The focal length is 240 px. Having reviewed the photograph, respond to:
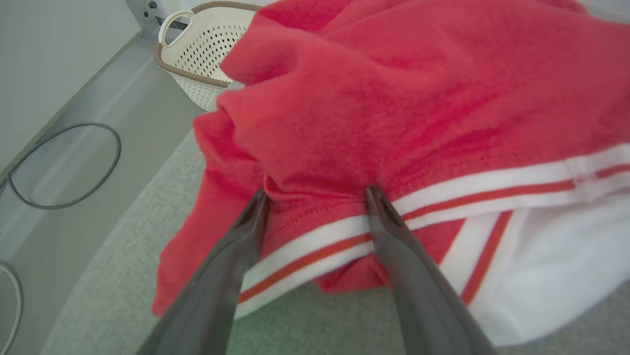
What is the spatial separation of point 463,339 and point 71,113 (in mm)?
762

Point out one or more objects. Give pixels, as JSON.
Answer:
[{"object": "garment", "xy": [418, 109]}, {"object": "white perforated basket", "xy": [197, 59]}]

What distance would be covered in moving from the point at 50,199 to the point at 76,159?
0.289ft

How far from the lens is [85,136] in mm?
491

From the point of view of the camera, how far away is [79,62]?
54.1 centimetres

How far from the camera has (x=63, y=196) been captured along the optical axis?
1.385 ft

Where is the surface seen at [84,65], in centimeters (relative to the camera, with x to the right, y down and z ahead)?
(-54.3, -25.3, 55.2)

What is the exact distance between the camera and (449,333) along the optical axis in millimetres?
53

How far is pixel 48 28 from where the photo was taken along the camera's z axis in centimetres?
45.9

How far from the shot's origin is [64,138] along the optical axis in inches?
19.05

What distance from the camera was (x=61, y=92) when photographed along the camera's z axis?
527mm

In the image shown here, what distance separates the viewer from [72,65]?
529mm

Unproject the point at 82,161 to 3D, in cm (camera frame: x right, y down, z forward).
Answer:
(-45.0, -1.9, 46.0)
